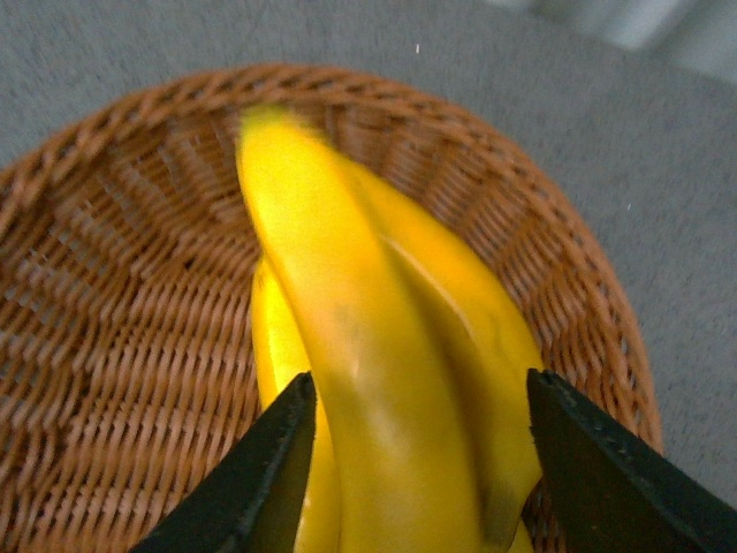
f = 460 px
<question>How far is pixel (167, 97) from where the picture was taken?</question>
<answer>17.9 centimetres</answer>
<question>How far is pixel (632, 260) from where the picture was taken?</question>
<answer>26.9 centimetres</answer>
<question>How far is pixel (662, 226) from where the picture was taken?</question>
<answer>28.3 centimetres</answer>
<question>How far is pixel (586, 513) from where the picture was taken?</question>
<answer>8.1 centimetres</answer>
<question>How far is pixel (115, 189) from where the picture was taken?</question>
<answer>18.1 centimetres</answer>
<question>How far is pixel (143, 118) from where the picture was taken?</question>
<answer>17.4 centimetres</answer>
